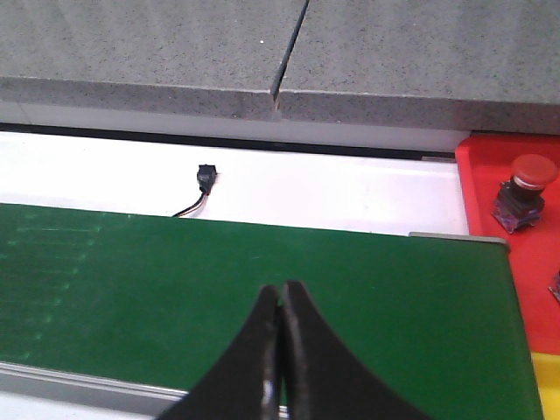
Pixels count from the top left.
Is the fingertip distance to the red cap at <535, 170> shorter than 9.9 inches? no
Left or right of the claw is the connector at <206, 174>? left
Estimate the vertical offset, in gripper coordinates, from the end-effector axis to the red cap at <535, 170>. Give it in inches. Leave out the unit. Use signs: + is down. 1.6
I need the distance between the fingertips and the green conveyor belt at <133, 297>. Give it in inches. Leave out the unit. 10.1
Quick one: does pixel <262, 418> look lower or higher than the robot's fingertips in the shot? lower
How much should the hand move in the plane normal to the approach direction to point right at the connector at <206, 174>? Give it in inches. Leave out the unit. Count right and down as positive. -3.5, 3.1
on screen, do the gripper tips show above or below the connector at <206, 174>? below
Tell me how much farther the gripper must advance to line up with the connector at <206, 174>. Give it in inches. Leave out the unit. 15.2
